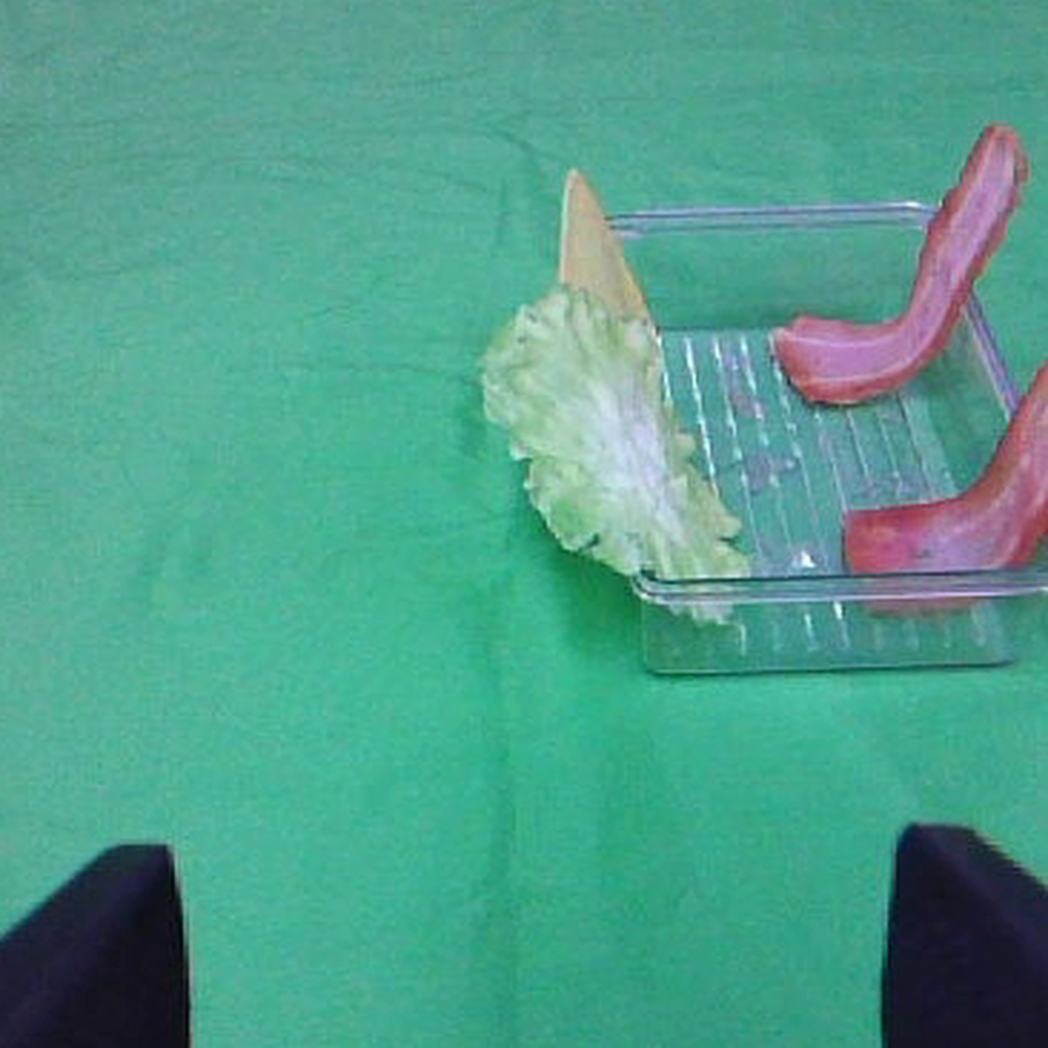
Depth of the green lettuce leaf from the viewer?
0.443 metres
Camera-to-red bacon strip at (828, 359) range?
0.548 metres
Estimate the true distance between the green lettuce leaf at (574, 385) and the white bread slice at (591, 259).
0.070 metres
